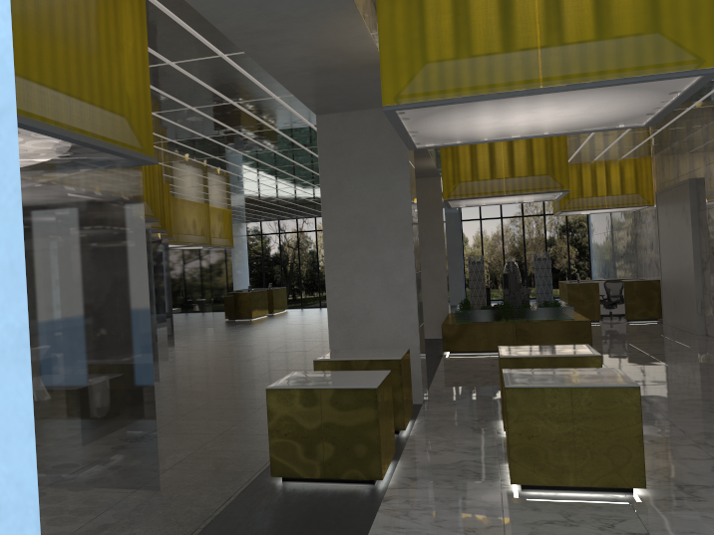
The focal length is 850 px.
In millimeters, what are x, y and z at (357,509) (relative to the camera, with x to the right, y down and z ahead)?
(-20, 2508, 8993)

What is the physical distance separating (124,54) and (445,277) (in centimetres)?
2124

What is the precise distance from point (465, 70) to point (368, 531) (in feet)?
15.3

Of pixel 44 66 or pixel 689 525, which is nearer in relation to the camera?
pixel 44 66

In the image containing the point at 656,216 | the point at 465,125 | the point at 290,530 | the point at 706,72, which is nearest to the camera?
the point at 290,530

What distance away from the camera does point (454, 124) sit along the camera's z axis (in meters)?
10.6

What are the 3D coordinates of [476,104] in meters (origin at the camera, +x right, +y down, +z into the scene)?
(1.21, -1.71, 9.42)

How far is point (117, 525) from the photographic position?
834 centimetres

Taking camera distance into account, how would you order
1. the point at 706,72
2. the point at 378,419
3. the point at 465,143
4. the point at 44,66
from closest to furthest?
the point at 44,66 < the point at 706,72 < the point at 378,419 < the point at 465,143

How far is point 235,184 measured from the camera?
3224cm

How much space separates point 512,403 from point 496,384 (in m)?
8.67

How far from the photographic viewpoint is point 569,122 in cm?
1128

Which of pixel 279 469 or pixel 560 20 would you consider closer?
pixel 560 20

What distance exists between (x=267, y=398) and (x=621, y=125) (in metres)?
5.83

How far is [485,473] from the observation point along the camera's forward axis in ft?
34.6

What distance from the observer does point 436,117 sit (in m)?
10.0

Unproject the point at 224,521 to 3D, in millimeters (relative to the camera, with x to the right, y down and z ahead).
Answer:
(-1334, 2579, 8527)

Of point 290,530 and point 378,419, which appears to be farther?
point 378,419

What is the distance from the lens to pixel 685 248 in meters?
28.4

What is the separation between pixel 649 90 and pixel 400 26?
260 centimetres

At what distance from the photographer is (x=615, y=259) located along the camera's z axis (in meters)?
44.1

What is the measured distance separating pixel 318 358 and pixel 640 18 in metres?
6.53

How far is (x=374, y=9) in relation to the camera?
11.4 m
